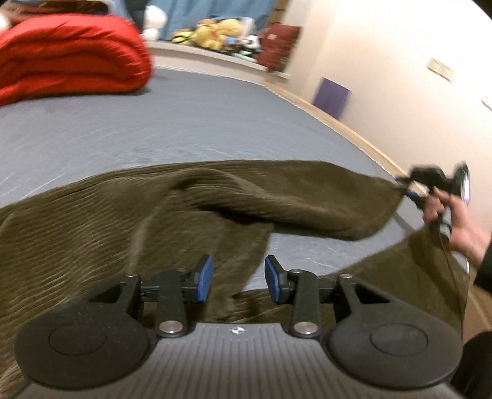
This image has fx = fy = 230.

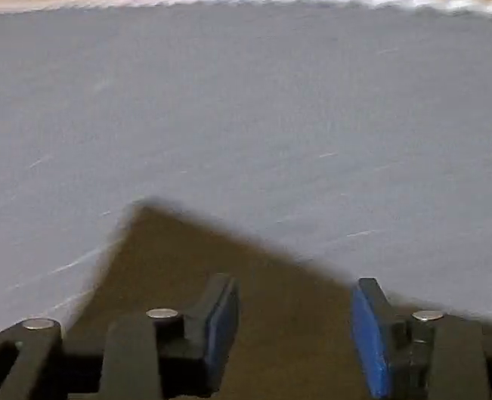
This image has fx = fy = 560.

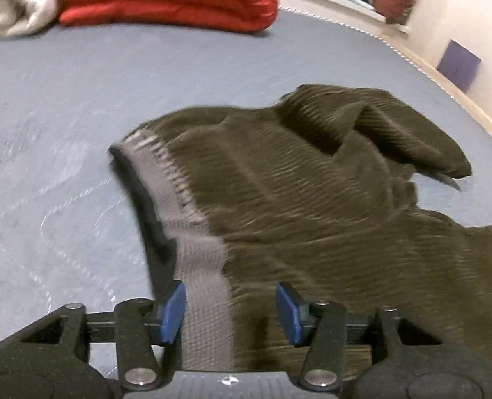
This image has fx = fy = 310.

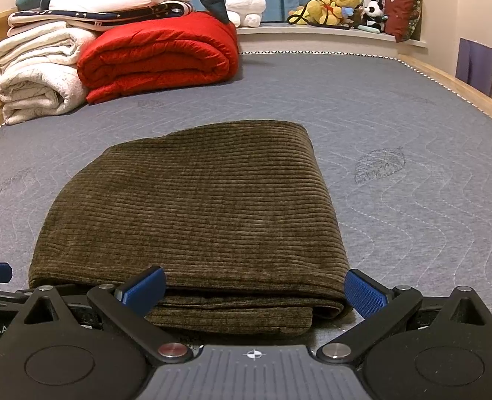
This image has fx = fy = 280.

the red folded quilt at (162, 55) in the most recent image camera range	84.8 centimetres
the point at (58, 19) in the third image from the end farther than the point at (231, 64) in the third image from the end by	35.2 centimetres
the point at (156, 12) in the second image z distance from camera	71.7 centimetres
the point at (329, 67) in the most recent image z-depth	111.6 centimetres
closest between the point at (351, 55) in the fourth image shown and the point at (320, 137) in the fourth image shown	the point at (320, 137) in the fourth image shown
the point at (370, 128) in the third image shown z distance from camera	44.4 centimetres
